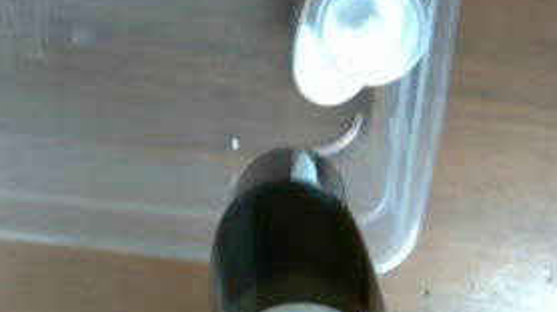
Give an estimate of the distance between the surface at <95, 129> and the surface at <485, 309>. Use cm. Round it.
Answer:
about 23 cm
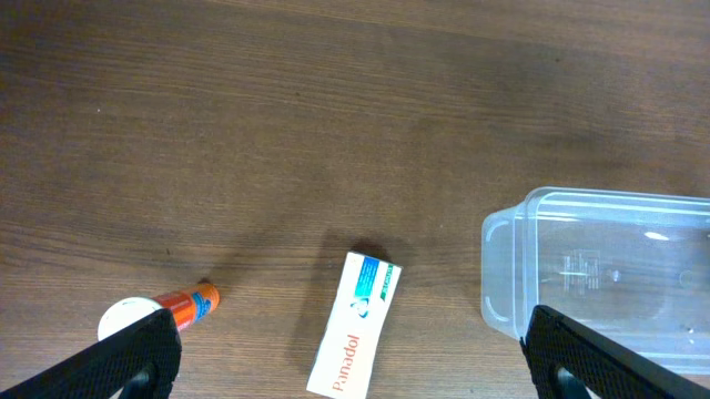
Give an estimate of the distance between the surface at <130, 210> and the surface at <176, 131>. Use cm. Round it.
Answer:
about 8 cm
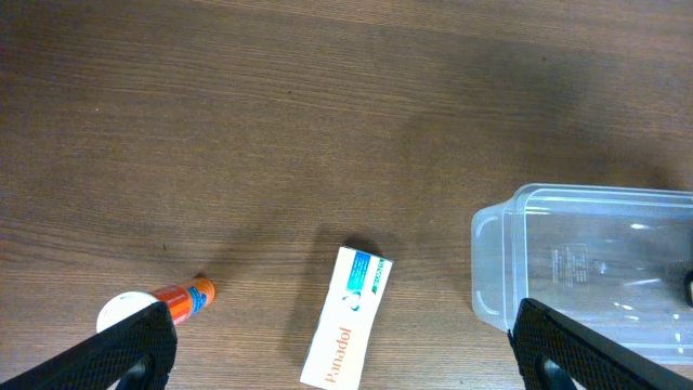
Give an estimate of the distance between the surface at <248, 287> and the surface at <473, 167>. Use cm. Round it.
Answer:
about 26 cm
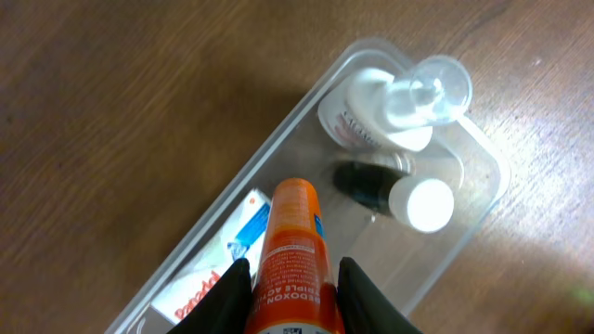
Give an estimate of the distance between the surface at <34, 271> and the surface at <20, 291>. Use cm. Round it.
Answer:
about 2 cm
